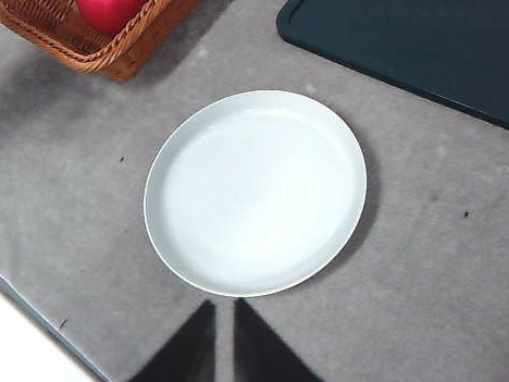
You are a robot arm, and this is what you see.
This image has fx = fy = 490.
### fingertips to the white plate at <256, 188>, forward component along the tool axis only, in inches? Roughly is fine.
11

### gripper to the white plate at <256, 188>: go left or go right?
right

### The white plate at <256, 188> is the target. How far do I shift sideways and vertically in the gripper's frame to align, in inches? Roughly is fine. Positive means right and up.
1, -3

